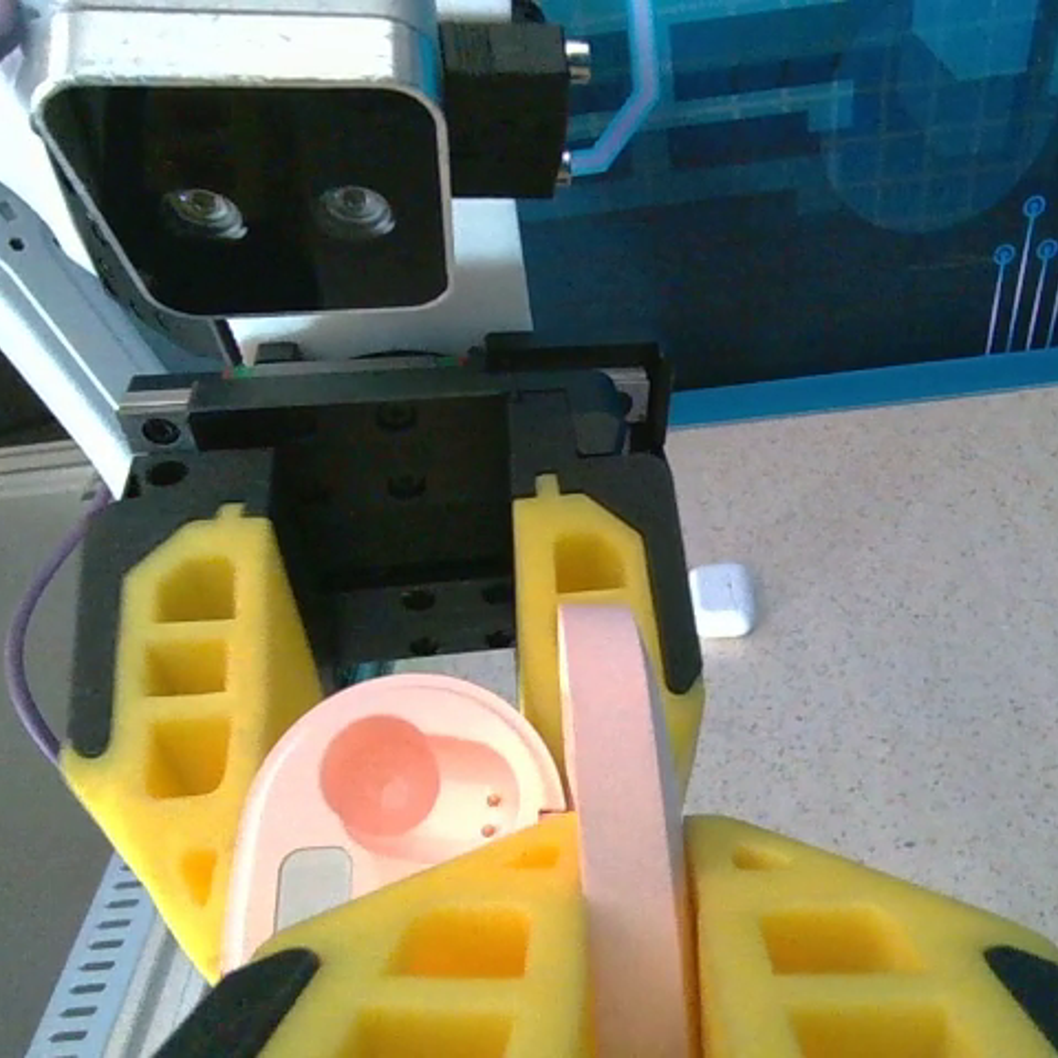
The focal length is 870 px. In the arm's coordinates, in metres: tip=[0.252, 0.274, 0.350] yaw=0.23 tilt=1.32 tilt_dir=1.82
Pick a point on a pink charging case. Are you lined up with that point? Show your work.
Pink charging case: at (413, 770)
Going straight down, the gripper lands at: (646, 858)
Offset right in the picture ≈ -0.029 m
Offset up in the picture ≈ 0.014 m
Picture right, in the arm's axes = (cos(yaw), sin(yaw)) = (cos(0.23), sin(0.23)) = (0.974, 0.228)
Picture up, in the arm's axes = (-sin(yaw), cos(yaw)) = (-0.228, 0.974)
Move = offset right × picture right + offset up × picture up = -0.029 × (0.974, 0.228) + 0.014 × (-0.228, 0.974) = (-0.031, 0.007) m
Target = tip + move = (0.252, 0.274) + (-0.031, 0.007) = (0.221, 0.281) m
Length of the move = √((-0.031)² + 0.007²) = 0.032 m
Lined up (within 0.02 m)? 0.032 ≥ 0.02, so no
